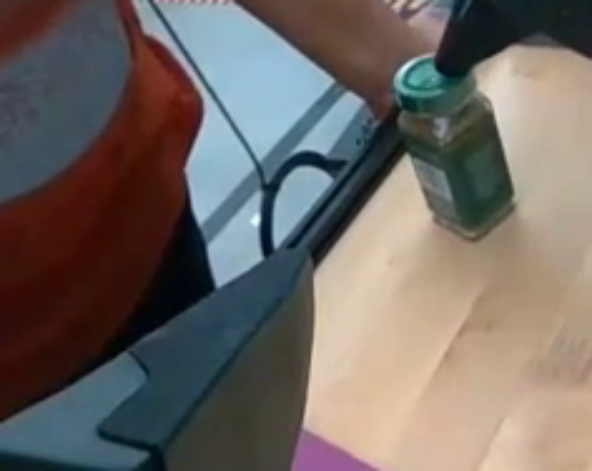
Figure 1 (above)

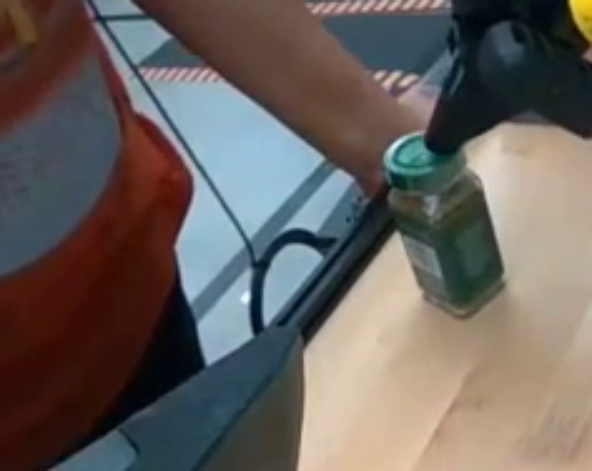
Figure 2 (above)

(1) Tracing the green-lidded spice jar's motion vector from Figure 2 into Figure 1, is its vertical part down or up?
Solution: up
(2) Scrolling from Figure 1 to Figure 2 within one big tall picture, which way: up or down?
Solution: up
